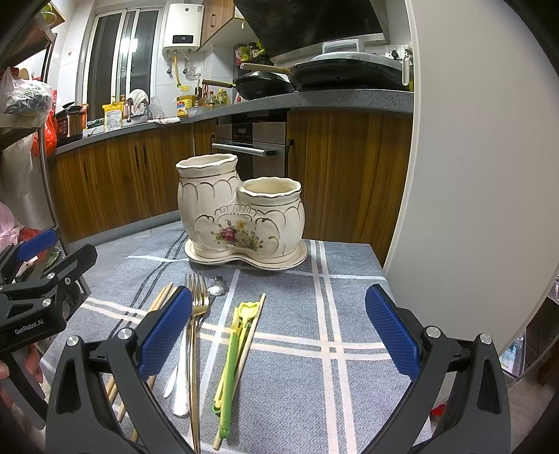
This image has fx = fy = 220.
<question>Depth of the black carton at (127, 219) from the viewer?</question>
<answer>Not in the image</answer>
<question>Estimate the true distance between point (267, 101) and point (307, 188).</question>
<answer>Approximately 31.4 cm</answer>
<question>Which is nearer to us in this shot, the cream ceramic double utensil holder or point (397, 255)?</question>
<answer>The cream ceramic double utensil holder</answer>
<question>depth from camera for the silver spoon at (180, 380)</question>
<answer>Approximately 14.8 cm</answer>
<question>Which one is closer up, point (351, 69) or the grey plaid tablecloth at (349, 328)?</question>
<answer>The grey plaid tablecloth at (349, 328)</answer>
